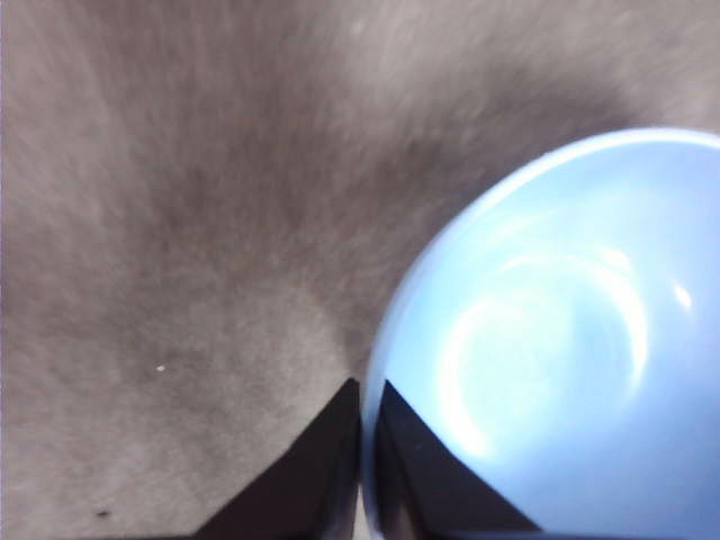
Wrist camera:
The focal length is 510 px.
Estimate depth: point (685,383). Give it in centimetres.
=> 16.2cm
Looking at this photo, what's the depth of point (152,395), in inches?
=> 6.2in
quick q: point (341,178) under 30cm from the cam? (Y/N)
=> Y
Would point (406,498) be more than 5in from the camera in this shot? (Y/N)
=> N
